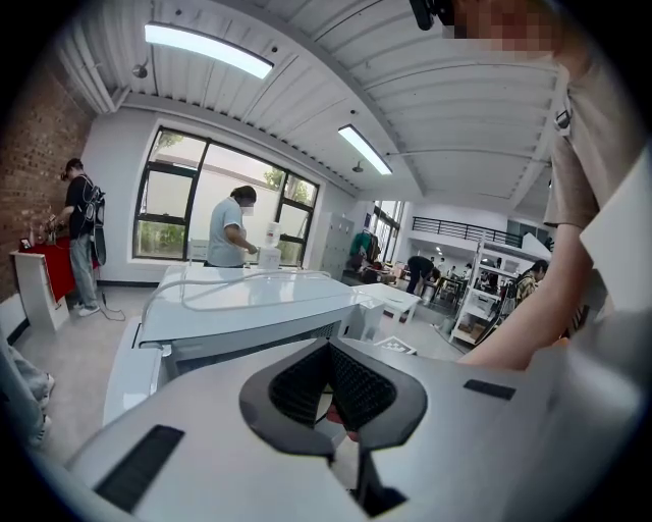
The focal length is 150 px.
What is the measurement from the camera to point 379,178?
3327 mm

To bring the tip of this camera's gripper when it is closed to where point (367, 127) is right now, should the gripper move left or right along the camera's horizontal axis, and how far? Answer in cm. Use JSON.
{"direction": "right", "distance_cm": 58.2}

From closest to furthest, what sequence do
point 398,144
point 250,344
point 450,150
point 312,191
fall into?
point 250,344, point 450,150, point 398,144, point 312,191

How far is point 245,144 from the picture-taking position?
7.205ft

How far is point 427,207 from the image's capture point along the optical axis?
17.384ft

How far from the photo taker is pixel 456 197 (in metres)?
2.558

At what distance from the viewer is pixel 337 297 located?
1.127 feet

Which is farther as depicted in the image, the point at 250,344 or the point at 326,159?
the point at 326,159

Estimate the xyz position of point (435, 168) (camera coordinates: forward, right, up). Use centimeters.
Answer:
(216.4, 194.8, 167.4)

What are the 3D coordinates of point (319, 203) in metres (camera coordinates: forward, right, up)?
(3.751, -0.174, 1.495)

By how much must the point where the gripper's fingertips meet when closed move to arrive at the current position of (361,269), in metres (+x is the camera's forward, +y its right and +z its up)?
(4.801, 1.121, -0.184)

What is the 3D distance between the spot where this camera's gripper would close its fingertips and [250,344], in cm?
12.9

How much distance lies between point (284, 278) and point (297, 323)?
0.628 feet

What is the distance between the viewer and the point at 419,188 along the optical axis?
2.702m

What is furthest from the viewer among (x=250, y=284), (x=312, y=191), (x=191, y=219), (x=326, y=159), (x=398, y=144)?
(x=312, y=191)

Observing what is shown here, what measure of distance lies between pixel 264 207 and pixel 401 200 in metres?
3.220

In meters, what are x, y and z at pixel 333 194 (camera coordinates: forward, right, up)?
(3.846, 0.193, 1.792)

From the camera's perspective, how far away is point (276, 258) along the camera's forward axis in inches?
111.42

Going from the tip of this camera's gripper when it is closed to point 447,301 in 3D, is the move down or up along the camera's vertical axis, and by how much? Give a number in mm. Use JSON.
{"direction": "down", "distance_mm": 991}

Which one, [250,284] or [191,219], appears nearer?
[250,284]

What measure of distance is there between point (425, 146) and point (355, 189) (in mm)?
2553

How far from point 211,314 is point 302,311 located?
5.25 inches

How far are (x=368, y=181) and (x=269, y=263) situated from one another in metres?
3.131

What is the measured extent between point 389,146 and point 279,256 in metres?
2.722

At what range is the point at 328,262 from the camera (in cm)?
379.9

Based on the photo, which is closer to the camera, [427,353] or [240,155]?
[427,353]

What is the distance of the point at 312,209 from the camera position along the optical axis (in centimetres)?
387.5
